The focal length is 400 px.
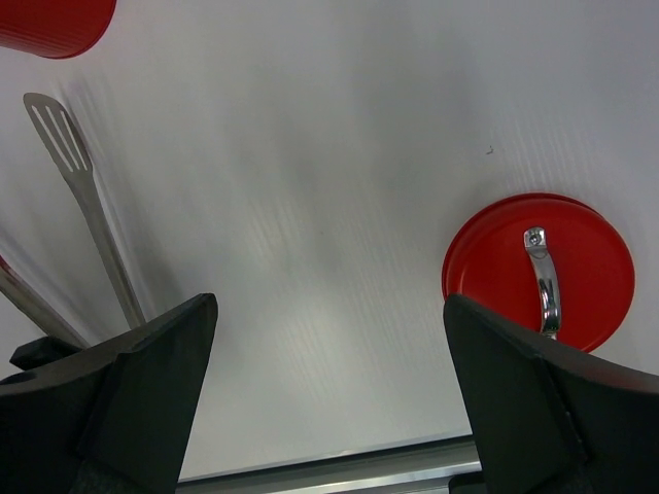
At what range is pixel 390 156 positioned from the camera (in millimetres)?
255

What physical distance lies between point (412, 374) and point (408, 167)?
0.479 feet

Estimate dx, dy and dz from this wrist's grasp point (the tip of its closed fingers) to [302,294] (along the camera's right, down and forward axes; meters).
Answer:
(-0.021, 0.012, 0.140)

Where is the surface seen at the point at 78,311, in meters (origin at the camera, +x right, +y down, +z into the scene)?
(-0.211, 0.050, 0.331)

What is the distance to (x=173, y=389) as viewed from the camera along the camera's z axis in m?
0.11

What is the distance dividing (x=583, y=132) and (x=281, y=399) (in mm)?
276

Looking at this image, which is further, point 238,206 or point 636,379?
point 238,206

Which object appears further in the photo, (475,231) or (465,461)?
(465,461)

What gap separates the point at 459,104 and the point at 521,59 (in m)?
0.04

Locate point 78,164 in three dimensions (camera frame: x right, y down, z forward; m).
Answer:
(-0.189, -0.065, 0.297)

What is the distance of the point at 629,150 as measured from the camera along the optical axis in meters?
0.23

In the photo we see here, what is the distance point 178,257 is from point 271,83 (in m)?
0.14

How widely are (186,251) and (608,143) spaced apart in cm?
28.3

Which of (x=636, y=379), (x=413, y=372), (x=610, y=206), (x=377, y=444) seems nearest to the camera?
(x=636, y=379)

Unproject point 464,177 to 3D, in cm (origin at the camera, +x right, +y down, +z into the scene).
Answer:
(8.1, -4.6, 25.0)

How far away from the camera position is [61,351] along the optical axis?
7.92 inches

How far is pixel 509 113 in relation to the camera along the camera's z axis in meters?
0.24

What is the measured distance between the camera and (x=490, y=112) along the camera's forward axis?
23.8 centimetres

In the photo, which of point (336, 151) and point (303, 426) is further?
point (303, 426)

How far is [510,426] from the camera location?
0.10 meters

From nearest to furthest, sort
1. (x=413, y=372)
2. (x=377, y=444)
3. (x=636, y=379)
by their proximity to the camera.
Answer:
(x=636, y=379) → (x=413, y=372) → (x=377, y=444)

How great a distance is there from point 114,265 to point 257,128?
0.16 meters

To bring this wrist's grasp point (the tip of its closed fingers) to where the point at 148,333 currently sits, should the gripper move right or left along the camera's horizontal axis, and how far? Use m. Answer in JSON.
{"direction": "left", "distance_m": 0.046}

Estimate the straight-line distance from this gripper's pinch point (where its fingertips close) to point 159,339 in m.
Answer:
0.06

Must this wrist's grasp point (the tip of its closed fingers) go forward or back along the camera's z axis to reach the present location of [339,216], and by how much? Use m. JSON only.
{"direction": "forward", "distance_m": 0.121}

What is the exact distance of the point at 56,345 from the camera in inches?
7.83

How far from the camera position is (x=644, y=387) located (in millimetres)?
64
